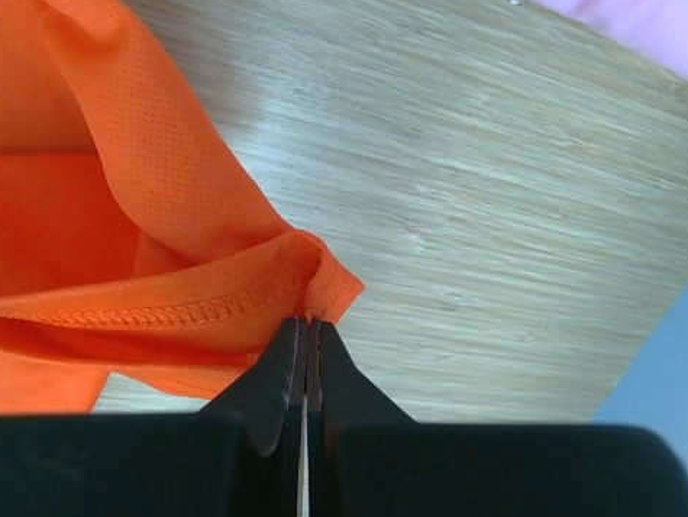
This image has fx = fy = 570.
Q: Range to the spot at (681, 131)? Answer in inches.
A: about 11.0 inches
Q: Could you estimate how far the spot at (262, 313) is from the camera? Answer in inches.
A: about 6.0 inches
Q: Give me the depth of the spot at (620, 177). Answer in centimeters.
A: about 28.3 centimeters
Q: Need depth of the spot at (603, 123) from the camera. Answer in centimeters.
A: about 26.5 centimeters
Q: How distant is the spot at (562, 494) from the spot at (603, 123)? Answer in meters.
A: about 0.266 meters
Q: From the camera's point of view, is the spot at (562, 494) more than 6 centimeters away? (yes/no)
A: no
